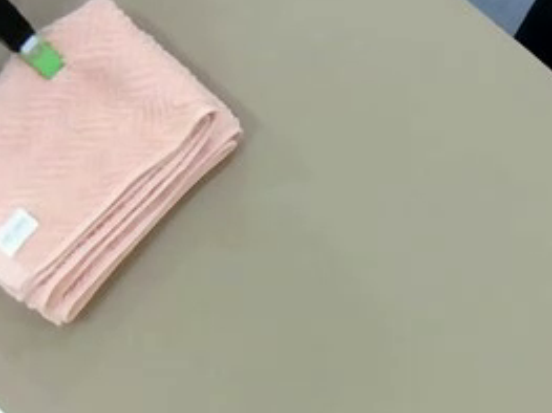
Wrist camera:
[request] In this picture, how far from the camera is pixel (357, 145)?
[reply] 0.703 m
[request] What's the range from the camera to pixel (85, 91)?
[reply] 0.668 m
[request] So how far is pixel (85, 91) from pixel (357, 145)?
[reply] 0.256 m
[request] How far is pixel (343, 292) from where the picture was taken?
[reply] 0.664 m
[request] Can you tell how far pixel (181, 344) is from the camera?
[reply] 0.655 m
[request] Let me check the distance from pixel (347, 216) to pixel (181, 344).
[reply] 0.187 m
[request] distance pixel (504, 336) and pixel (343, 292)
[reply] 0.151 m
